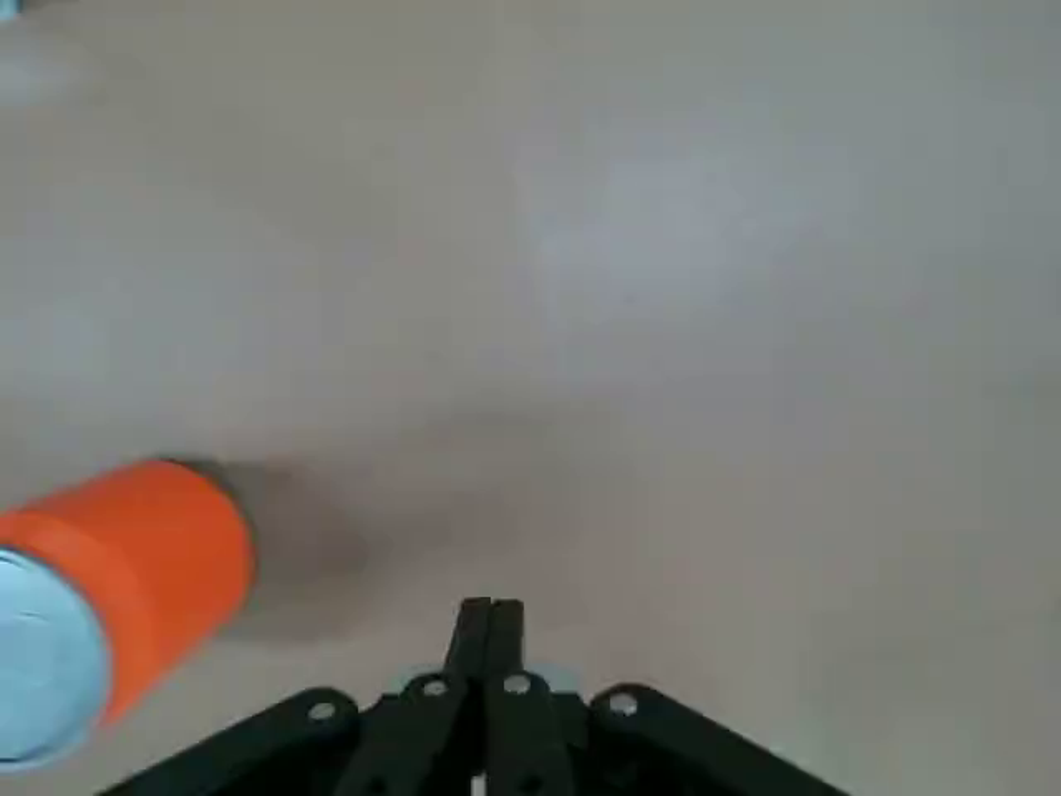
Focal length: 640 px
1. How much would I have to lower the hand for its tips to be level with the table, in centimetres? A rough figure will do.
45 centimeters
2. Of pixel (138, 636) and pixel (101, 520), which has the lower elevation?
Pixel (101, 520)
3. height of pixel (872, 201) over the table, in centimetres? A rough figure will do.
0 centimeters
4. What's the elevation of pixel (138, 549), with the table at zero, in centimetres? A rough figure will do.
15 centimeters
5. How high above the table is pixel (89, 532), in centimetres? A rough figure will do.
17 centimeters
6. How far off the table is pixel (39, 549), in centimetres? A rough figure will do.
20 centimeters
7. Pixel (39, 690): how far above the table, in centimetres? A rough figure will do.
21 centimeters
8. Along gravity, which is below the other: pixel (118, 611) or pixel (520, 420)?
Pixel (520, 420)
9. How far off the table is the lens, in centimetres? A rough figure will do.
60 centimeters
